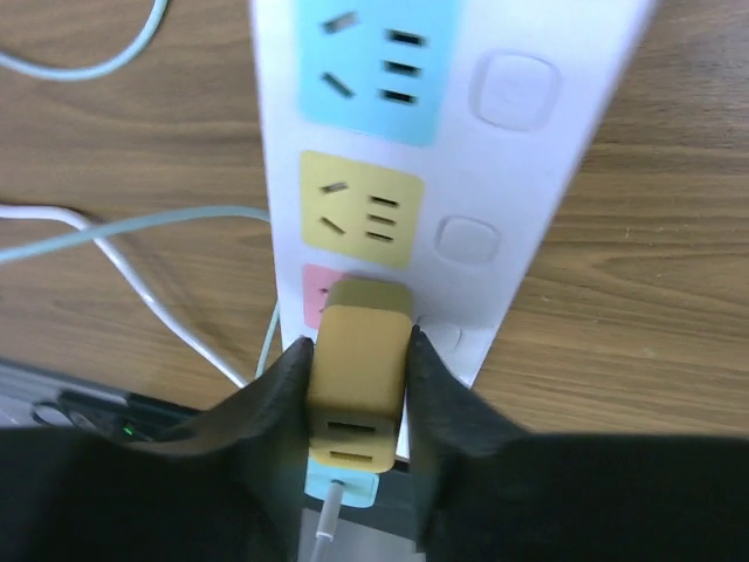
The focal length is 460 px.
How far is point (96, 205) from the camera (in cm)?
21.1
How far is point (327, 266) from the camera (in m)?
0.138
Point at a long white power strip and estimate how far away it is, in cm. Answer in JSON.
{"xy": [430, 125], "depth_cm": 9.8}
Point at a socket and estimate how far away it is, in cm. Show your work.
Pixel: (359, 207)
Edges: (301, 197), (416, 223)
Size in the image = sqrt((416 - 301)^2 + (223 - 197)^2) = 118 px
Real size: about 3.1 cm
Distance from the camera = focal length * real size / size in the image = 460 * 3.1 / 118 = 12.1 cm
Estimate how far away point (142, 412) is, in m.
0.367
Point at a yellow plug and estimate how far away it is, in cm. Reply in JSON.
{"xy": [355, 397], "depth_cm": 11.4}
